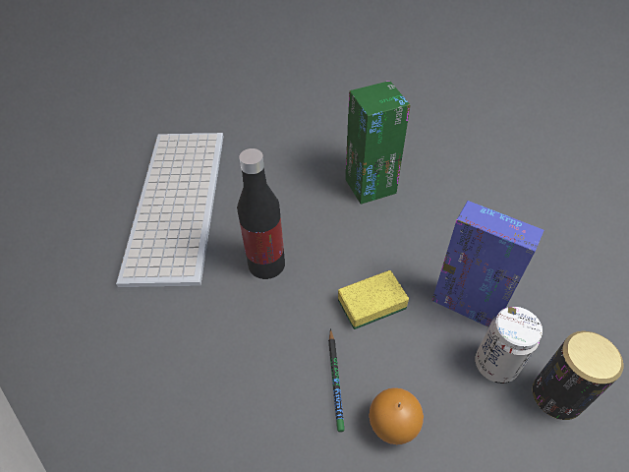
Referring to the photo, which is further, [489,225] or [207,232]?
[207,232]

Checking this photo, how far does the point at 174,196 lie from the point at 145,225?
0.077 metres

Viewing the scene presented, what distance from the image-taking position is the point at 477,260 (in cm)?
66.5

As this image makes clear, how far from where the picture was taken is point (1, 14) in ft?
4.478

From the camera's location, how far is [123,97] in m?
1.121

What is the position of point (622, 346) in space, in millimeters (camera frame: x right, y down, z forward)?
(438, 157, 728)

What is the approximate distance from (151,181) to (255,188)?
338mm

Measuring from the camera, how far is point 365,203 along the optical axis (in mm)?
910

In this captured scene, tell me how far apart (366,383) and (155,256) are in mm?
386

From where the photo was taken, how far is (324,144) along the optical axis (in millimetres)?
1014

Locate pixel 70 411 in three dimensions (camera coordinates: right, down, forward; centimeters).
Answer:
(-32.4, 23.3, 68.0)

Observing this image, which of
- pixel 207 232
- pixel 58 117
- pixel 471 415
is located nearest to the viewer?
pixel 471 415

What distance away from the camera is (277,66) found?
119.0 centimetres

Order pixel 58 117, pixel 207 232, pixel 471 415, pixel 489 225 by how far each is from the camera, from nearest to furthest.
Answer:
pixel 489 225 → pixel 471 415 → pixel 207 232 → pixel 58 117

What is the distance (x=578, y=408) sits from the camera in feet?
2.063

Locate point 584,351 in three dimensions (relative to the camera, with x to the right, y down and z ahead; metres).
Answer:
(0.312, 0.134, 0.592)

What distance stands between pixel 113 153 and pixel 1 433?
0.582 metres

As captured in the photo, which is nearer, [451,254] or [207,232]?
[451,254]

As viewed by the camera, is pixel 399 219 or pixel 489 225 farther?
pixel 399 219

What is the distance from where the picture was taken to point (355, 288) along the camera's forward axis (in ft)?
2.500

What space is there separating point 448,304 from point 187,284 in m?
0.401

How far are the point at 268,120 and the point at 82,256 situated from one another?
0.454 meters

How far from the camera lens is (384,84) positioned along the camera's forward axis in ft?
2.655
